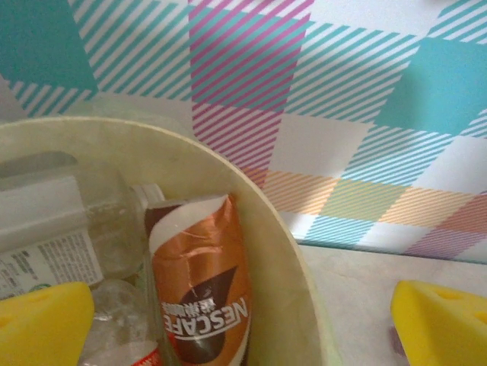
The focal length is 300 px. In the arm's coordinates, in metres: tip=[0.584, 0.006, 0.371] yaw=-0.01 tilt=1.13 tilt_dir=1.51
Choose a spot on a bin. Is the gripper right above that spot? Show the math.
Bin: pixel (274, 244)
Spot straight below the gripper: (221, 352)
Offset right in the image ~ 0.026 m
Offset up in the image ~ 0.048 m
Image right, in the arm's axes = (cos(yaw), sin(yaw)) = (cos(-0.01), sin(-0.01)) = (1.000, -0.010)
Image up, in the arm's axes = (-sin(yaw), cos(yaw)) = (0.010, 1.000)
Move = offset right * image right + offset up * image up = 0.026 * (1.000, -0.010) + 0.048 * (0.010, 1.000) = (0.026, 0.048) m
Target = tip + move = (0.584, 0.006) + (0.026, 0.048) = (0.610, 0.054) m
Distance to move = sqrt(0.026**2 + 0.048**2) = 0.055 m
Lined up (within 0.02 m)? 0.055 >= 0.02, so no
